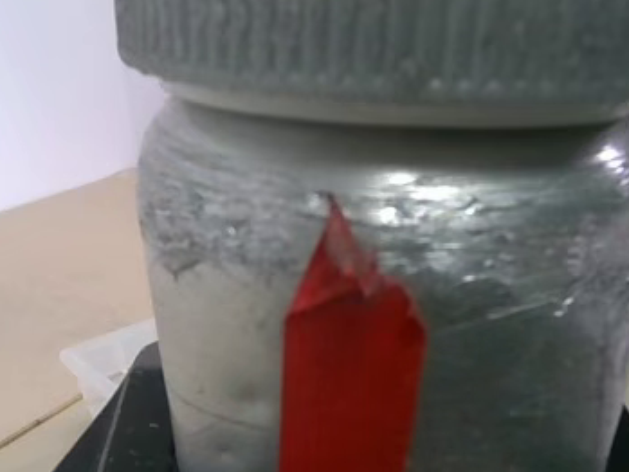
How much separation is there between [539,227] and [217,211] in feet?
0.082

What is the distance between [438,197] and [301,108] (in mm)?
12

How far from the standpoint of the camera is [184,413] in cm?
6.1

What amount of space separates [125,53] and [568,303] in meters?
0.041

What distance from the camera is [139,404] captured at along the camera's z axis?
0.232 feet

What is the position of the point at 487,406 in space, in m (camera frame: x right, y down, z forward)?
(0.013, 0.013, 0.055)

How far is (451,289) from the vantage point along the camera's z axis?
0.054m

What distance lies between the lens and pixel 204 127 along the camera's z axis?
5.9 centimetres

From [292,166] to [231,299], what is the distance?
12 mm

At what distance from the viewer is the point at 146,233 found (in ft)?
0.204

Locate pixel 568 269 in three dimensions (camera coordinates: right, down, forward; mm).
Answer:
(20, 3, 56)

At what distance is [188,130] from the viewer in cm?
6.0

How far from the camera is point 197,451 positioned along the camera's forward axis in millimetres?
61

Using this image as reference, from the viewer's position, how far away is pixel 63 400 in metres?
0.300

